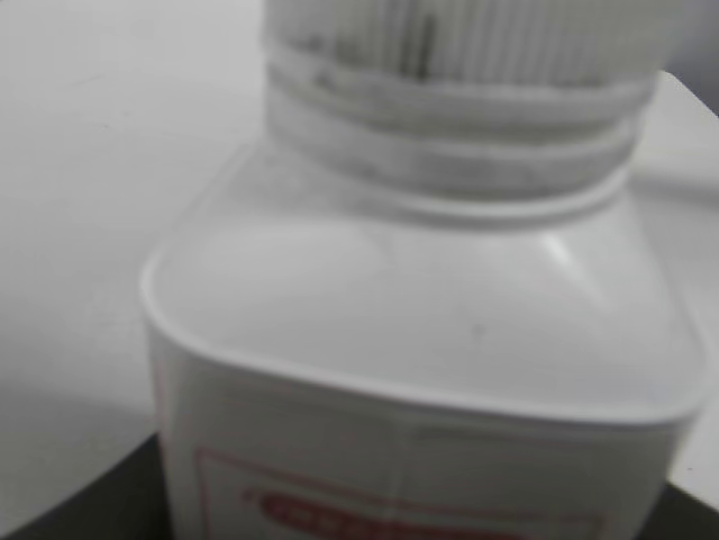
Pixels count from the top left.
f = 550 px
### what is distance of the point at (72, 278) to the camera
191 mm

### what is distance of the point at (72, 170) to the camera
237 mm

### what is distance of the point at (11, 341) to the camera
168 mm

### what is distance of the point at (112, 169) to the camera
242 mm

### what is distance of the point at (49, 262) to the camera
195 mm

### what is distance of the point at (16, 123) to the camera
261 mm

